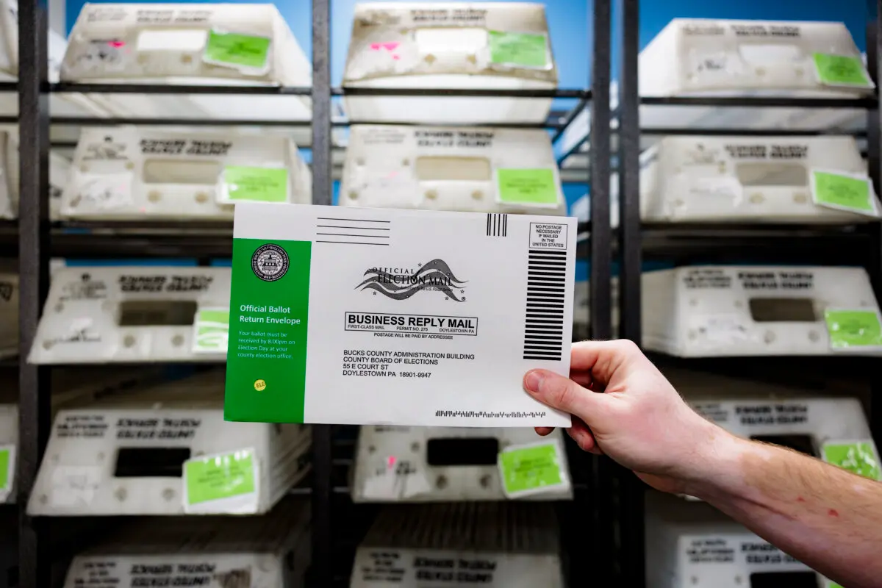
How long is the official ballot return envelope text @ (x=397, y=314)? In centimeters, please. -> 23 centimeters end to end.
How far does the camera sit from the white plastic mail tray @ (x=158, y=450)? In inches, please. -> The camera is 27 inches from the white plastic mail tray @ (x=158, y=450).
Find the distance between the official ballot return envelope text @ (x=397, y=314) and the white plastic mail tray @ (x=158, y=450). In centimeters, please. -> They're about 46 centimeters apart.
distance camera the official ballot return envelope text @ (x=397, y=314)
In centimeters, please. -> I'd say 39 centimeters.
